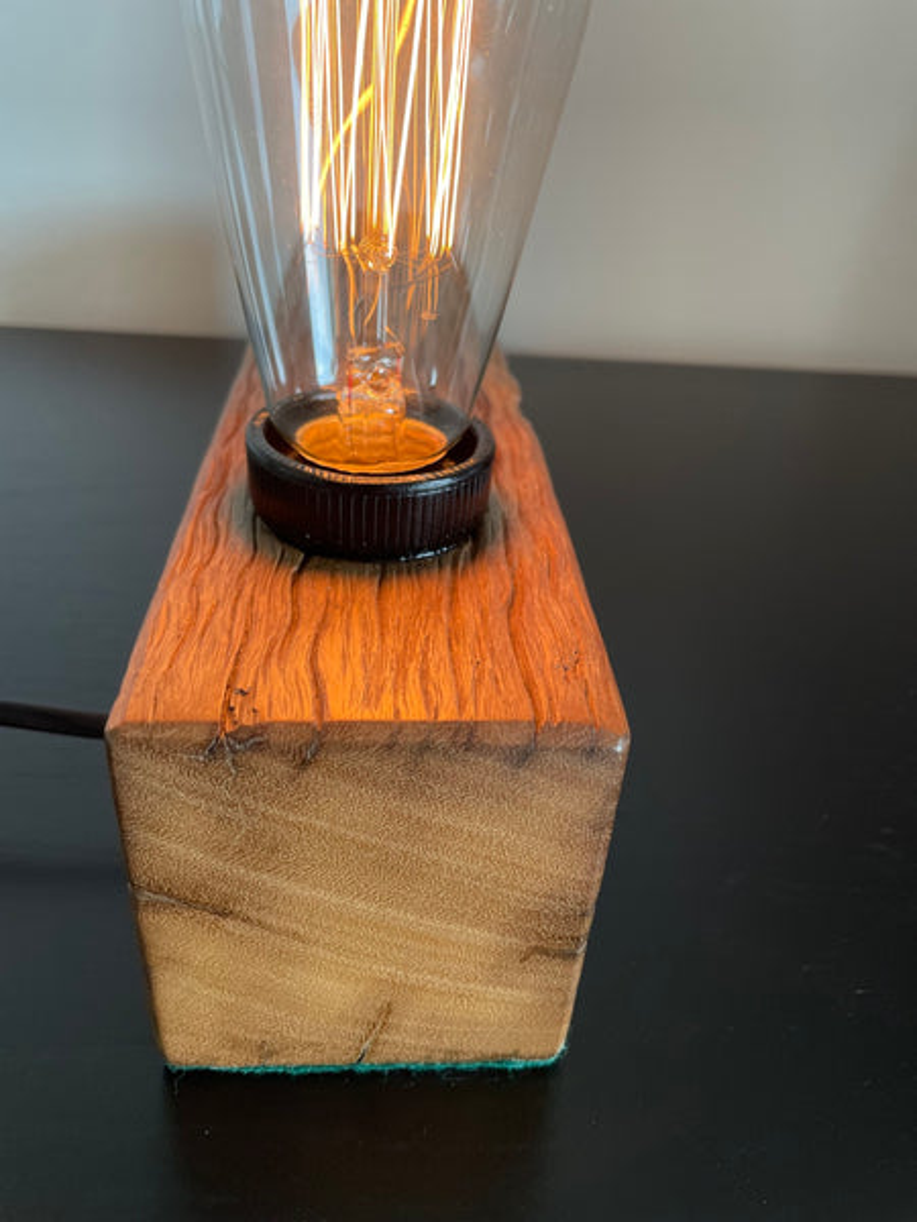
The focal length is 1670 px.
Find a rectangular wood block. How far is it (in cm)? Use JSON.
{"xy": [369, 779], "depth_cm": 33.1}
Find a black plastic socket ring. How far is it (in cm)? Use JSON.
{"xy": [369, 497], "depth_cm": 37.4}
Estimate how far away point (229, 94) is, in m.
0.381
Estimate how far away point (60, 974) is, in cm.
37.6
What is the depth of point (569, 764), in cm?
33.2
